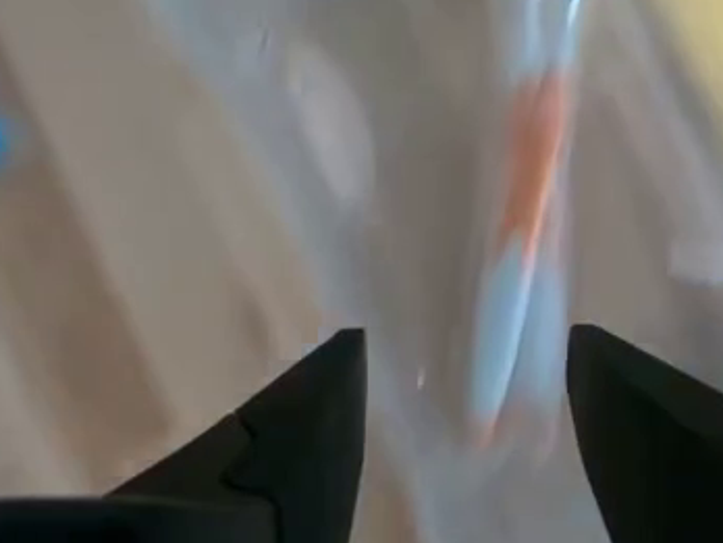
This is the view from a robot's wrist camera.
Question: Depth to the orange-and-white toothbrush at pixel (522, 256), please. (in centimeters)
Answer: 23.3 cm

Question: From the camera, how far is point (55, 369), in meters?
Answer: 0.247 m

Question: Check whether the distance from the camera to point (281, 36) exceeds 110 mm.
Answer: Yes

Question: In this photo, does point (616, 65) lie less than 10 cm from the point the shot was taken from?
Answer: No

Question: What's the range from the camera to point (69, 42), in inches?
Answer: 9.2 in

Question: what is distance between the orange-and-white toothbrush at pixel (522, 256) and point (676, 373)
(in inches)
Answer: 5.9 in

